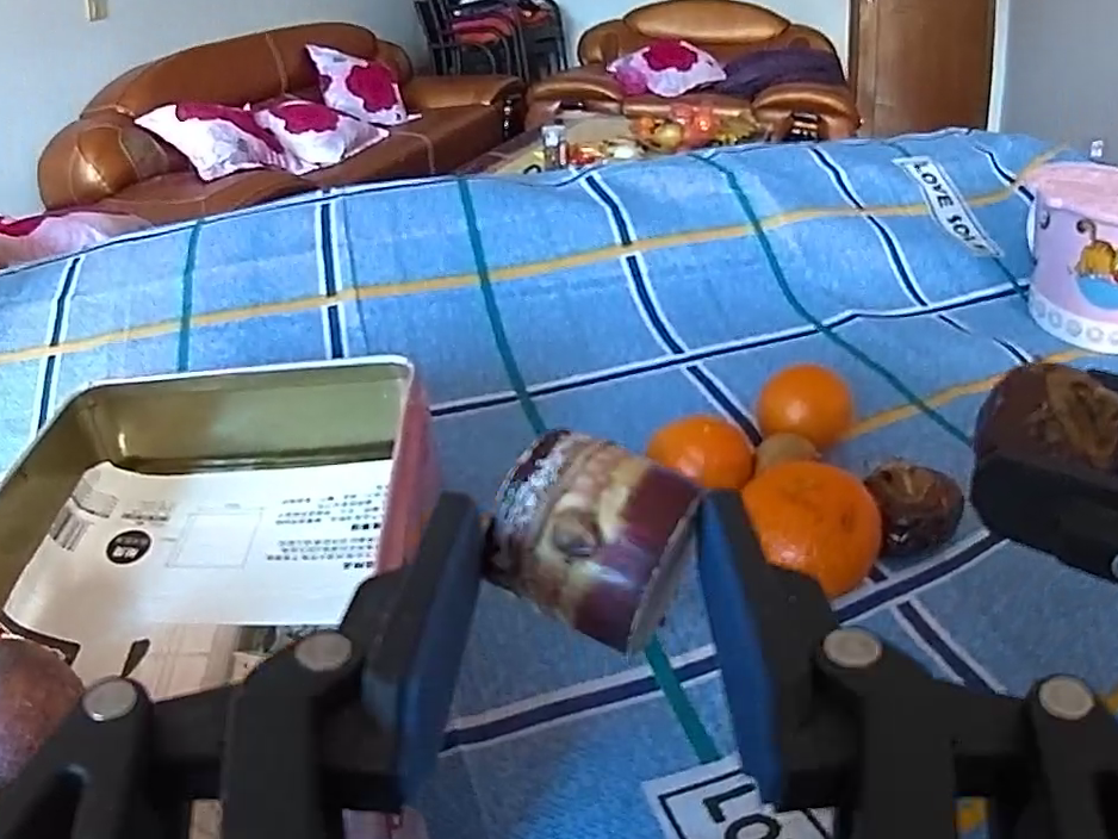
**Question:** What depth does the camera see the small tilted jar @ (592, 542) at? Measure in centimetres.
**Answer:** 11.0 centimetres

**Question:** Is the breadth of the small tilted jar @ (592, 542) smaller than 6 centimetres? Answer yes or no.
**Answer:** yes

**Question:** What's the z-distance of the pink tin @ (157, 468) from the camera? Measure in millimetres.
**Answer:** 265 millimetres

